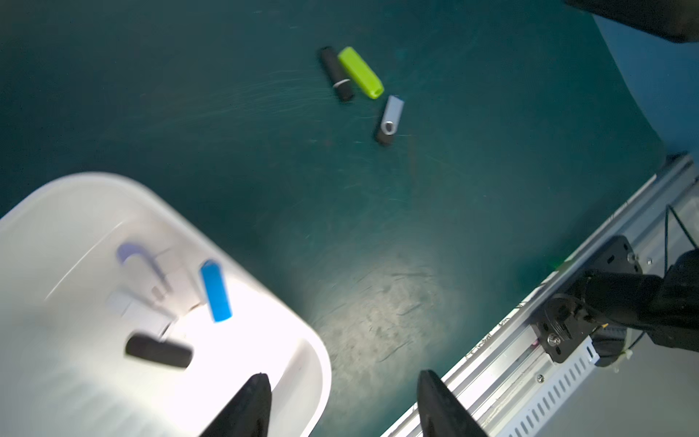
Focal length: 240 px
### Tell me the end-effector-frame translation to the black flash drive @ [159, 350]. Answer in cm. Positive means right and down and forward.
[-16.8, 10.3, 8.7]

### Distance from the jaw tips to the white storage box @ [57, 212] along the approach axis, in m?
0.092

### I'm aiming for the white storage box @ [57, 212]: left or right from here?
left

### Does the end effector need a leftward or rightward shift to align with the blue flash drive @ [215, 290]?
left

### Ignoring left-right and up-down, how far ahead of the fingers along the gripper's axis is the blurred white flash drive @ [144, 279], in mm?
115

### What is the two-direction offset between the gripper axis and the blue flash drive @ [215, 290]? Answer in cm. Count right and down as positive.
[-12.3, 6.4]

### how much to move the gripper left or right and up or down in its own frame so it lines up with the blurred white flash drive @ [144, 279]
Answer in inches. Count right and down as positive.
[-7.2, 2.0]

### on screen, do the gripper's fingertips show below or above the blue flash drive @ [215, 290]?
below

